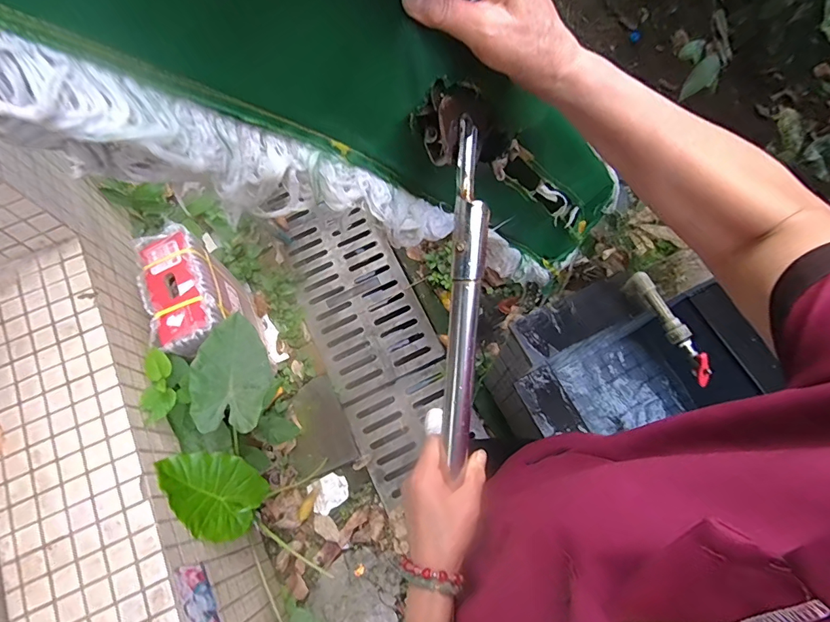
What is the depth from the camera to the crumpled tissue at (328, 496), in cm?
132.2
